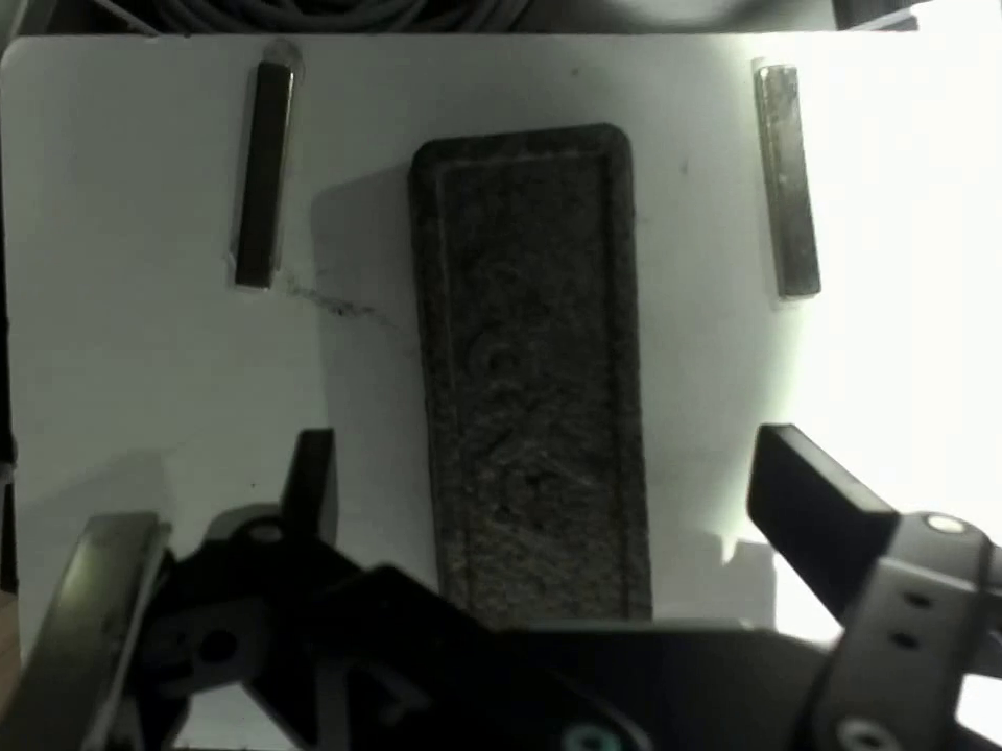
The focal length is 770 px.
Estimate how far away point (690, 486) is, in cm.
20.4
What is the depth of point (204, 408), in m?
0.212
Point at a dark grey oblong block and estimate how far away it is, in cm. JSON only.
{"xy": [530, 344], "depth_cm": 17.7}
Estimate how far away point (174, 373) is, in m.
0.212
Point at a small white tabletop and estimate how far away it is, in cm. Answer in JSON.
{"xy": [149, 355], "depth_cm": 21.3}
